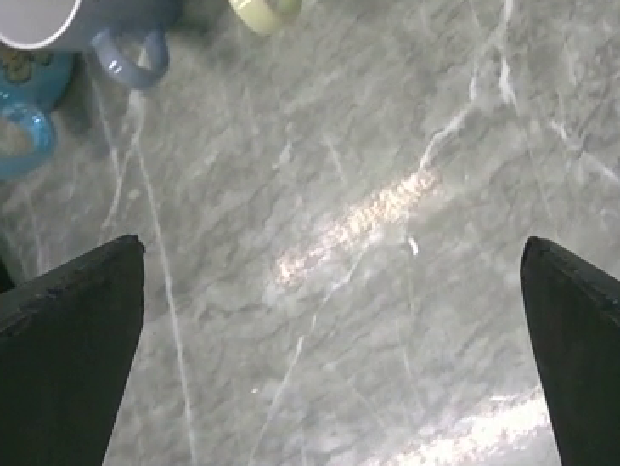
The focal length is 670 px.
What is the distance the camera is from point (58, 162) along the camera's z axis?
1.421 feet

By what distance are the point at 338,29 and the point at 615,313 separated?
268mm

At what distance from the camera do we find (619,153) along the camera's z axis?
0.288 meters

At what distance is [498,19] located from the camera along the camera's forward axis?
0.301 m

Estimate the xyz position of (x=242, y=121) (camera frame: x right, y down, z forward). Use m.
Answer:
(-0.037, -0.062, 0.370)

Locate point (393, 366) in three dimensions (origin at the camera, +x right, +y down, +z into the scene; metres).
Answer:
(0.044, 0.069, 0.353)

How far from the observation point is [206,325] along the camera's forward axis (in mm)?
401

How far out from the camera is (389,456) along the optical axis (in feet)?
1.185

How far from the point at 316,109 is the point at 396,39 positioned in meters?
0.056

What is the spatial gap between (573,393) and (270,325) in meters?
0.276

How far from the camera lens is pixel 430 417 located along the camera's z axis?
0.348m

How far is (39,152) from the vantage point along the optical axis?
0.385m

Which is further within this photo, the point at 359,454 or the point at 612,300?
the point at 359,454

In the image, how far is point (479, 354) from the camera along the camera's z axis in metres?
0.331

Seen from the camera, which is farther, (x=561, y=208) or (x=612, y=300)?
(x=561, y=208)

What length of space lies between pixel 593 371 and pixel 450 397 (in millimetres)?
245

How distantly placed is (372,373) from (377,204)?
0.089 metres

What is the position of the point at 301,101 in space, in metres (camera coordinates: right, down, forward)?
(-0.004, -0.070, 0.352)

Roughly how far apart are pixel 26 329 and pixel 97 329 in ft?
0.085

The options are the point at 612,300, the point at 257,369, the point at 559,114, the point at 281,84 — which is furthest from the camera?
the point at 257,369

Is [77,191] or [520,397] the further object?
[77,191]

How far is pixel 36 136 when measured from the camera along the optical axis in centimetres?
39.9

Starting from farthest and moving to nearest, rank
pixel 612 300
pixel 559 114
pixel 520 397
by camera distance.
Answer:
pixel 520 397 > pixel 559 114 > pixel 612 300
